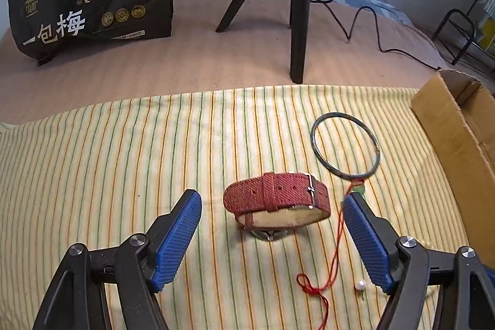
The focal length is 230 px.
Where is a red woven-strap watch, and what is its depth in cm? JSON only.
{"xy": [272, 201], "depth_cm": 11.0}
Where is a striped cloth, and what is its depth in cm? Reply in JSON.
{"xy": [91, 175], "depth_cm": 13.7}
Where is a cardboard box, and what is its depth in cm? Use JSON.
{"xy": [465, 125], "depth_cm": 16.7}
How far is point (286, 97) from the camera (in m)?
0.219
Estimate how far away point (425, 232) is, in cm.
16.3
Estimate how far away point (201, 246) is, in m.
0.132
